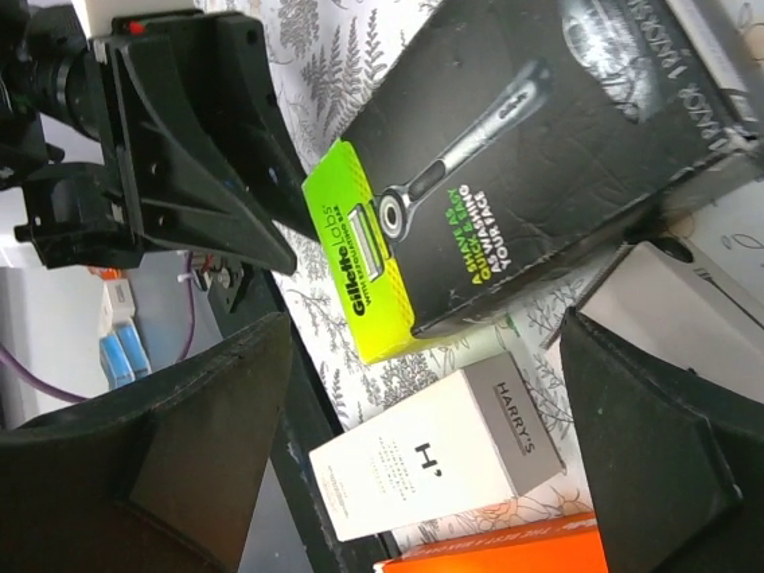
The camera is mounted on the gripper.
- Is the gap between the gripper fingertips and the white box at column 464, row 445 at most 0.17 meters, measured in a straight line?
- yes
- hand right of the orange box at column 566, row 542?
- no
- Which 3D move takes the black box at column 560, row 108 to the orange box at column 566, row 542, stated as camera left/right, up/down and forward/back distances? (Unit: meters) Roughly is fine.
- right 0.02 meters; down 0.15 meters; forward 0.05 meters
